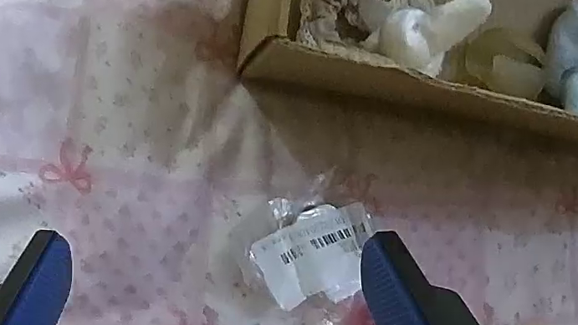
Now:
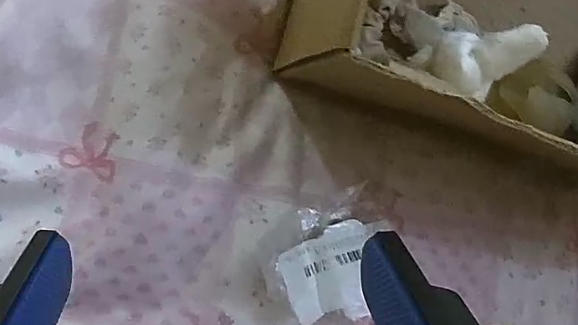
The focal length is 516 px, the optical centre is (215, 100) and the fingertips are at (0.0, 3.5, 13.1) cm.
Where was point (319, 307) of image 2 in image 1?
[300, 292]
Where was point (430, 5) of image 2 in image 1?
out of view
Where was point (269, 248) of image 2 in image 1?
[242, 239]
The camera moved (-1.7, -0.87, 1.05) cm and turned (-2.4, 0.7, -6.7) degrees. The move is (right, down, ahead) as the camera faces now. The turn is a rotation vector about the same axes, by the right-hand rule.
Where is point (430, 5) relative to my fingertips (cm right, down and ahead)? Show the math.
Match in image 1: out of view, so can't triangulate
Estimated depth: about 23.8 cm
Right of the camera: about 10.7 cm
Down from the camera: about -4.8 cm
Offset = (right, down, depth) - fingertips = (10.7, -4.8, 23.8) - (0.0, 3.5, 13.1) = (10.7, -8.3, 10.7) cm
Would the fingertips close on that exact spot? no
